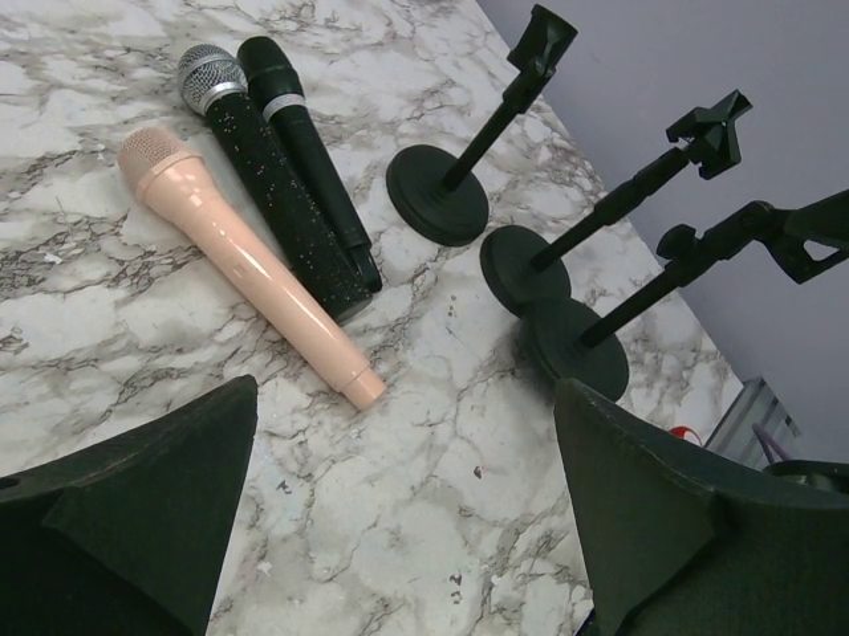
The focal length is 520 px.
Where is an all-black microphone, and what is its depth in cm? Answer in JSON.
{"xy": [275, 89], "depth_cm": 41.6}
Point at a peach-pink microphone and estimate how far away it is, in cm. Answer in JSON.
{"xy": [166, 172], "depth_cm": 32.5}
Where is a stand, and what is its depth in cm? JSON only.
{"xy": [523, 268], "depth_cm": 51.6}
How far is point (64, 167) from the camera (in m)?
0.336
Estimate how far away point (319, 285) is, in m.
0.369
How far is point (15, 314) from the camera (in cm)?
28.6
